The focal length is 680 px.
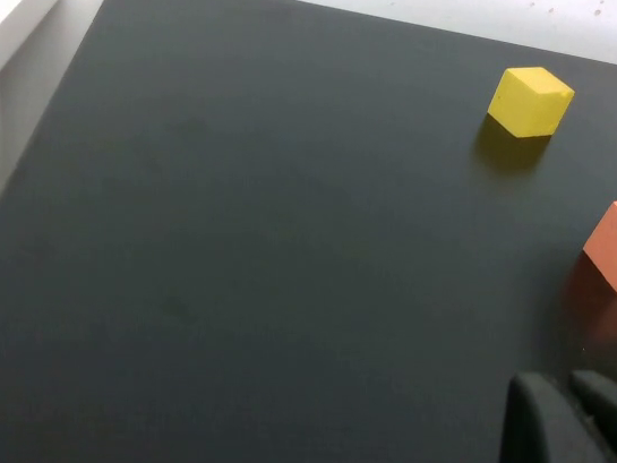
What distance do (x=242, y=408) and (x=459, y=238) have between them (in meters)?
0.17

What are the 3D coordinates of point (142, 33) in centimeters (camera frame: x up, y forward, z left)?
(14.1, 49.0, 11.8)

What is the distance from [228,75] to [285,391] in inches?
10.50

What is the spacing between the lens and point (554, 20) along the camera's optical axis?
0.66 metres

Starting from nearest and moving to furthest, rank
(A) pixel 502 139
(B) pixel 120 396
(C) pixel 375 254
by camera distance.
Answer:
(B) pixel 120 396, (C) pixel 375 254, (A) pixel 502 139

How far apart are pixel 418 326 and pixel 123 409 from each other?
13.8 cm

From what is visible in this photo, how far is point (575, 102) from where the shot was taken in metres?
0.56

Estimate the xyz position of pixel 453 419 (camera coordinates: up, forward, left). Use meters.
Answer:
(-0.076, 0.278, -0.059)

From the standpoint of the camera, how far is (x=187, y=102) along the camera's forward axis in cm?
42.9

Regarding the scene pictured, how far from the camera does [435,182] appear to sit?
419 millimetres

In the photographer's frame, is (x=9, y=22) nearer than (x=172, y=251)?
No

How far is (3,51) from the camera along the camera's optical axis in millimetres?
496

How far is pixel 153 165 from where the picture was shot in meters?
0.37

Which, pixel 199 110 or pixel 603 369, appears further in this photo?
pixel 199 110

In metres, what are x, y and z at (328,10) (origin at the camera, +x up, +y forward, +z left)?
(0.193, 0.605, -0.018)

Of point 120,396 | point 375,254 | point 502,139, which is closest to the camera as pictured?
point 120,396

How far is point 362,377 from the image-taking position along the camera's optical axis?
28.4 centimetres

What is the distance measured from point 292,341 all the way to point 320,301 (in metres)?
0.03

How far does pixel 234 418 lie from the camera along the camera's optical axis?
254 mm

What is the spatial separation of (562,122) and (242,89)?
0.803 feet

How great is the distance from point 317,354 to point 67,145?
182 millimetres

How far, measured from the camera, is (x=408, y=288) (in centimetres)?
33.5
